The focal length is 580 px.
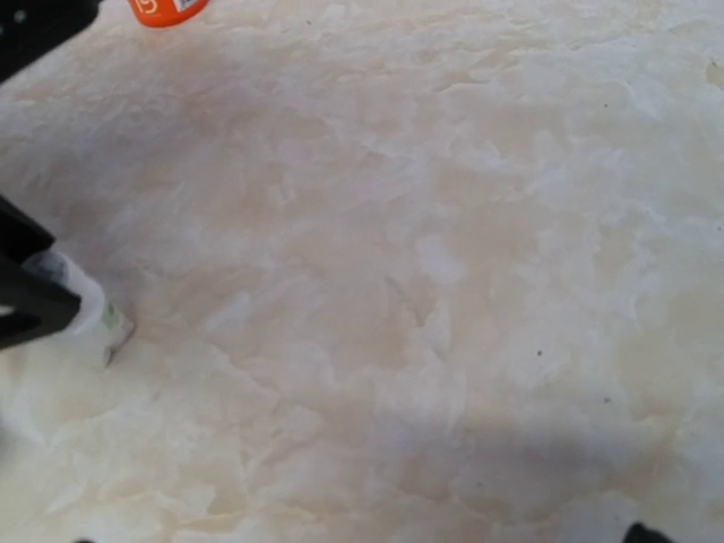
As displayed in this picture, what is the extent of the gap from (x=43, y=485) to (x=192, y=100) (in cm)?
20.9

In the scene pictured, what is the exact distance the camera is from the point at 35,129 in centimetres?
31.6

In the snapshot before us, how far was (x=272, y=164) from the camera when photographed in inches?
10.67

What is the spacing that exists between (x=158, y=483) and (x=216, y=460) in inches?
0.93

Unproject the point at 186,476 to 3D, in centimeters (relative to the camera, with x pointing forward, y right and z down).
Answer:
(19.9, -6.2, 7.5)

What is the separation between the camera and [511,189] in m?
0.245

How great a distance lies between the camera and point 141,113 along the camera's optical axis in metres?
0.306

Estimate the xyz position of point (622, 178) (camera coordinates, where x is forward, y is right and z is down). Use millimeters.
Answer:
(240, 118, -41)

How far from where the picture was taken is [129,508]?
0.640 feet

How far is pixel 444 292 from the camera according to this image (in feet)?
0.733

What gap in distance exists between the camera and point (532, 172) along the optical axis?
0.248 m

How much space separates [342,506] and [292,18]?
276 mm

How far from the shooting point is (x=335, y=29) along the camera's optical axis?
32.0cm

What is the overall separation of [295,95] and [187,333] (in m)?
0.139

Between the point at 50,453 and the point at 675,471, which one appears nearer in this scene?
the point at 675,471

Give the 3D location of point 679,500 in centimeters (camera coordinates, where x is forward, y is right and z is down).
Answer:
(17.1, 10.8, 7.7)

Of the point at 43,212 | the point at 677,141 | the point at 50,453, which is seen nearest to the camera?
the point at 50,453

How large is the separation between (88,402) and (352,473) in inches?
4.41

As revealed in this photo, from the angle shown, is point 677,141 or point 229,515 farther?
point 677,141

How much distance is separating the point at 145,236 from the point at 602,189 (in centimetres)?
20.7

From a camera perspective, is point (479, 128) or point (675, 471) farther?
point (479, 128)

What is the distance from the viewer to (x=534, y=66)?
28.3cm

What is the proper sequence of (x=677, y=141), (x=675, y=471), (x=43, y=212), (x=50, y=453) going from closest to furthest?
(x=675, y=471)
(x=50, y=453)
(x=677, y=141)
(x=43, y=212)
